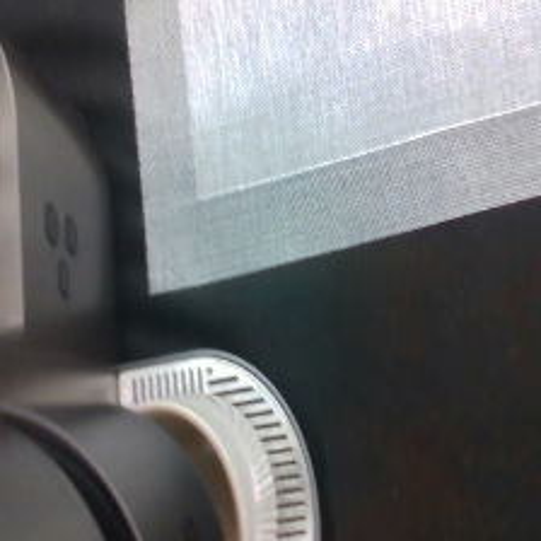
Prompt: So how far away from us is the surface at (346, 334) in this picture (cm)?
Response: 40.9 cm, roughly.

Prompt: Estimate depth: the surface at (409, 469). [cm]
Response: Close to 39.5 cm.

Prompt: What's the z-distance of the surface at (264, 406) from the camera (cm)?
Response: Roughly 38.6 cm.

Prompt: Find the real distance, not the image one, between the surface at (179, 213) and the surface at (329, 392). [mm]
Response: Estimated: 138 mm.

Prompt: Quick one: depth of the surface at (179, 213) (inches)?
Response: The camera is 17.0 in from the surface at (179, 213).

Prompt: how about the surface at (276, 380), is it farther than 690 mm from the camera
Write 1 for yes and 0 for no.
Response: 0

